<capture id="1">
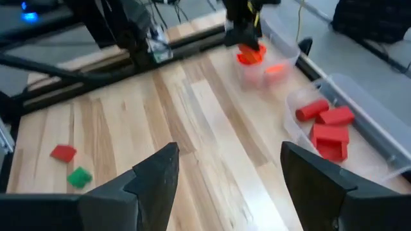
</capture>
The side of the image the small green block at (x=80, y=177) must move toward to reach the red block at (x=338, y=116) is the right.
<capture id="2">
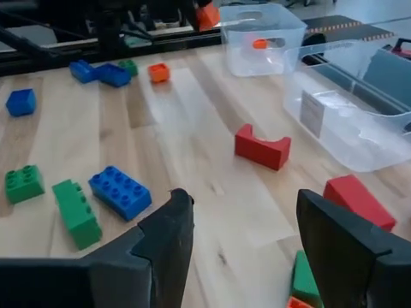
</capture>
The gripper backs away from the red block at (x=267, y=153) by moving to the left.
